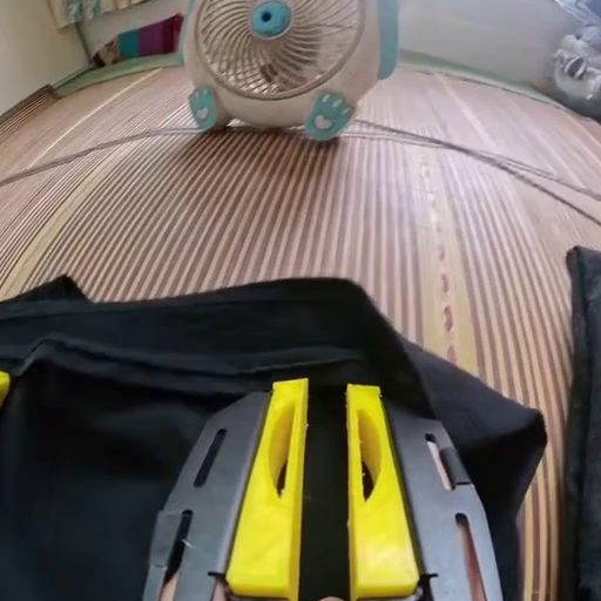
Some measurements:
Tell me which of pixel column 385, row 195 and pixel column 155, row 171 sits nearer to the lens. Reply in plain English.
Answer: Looks like pixel column 385, row 195.
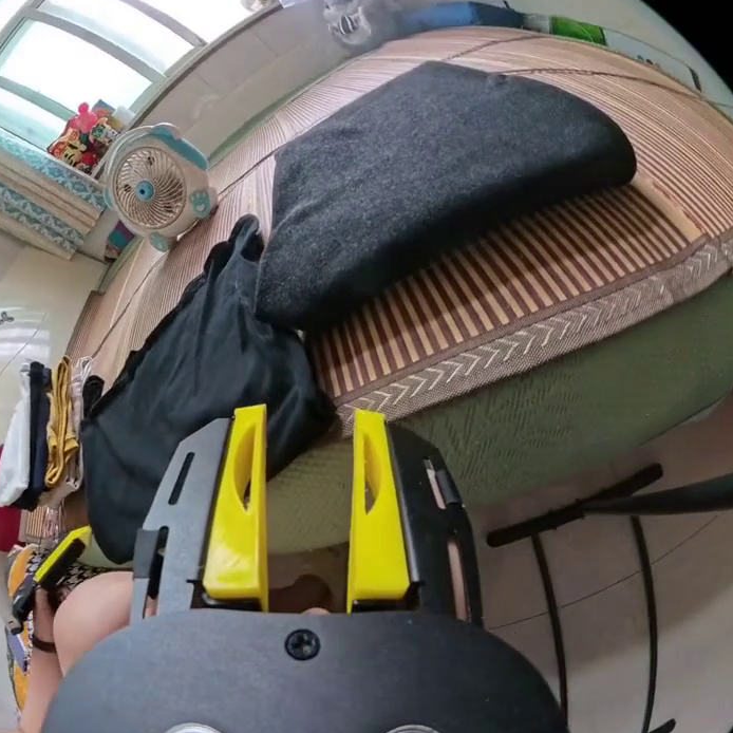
Tell me which of pixel column 215, row 345 and pixel column 521, row 323 sits nearer to the lens. Reply in plain English.
Answer: Looks like pixel column 521, row 323.
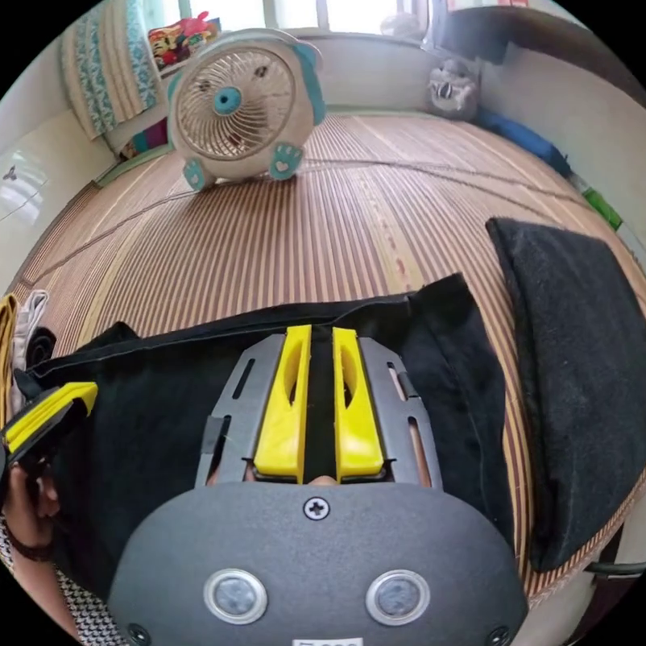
Tell me which of pixel column 443, row 441 and pixel column 323, row 149 sits nearer to the lens. Reply in plain English.
Answer: Looks like pixel column 443, row 441.
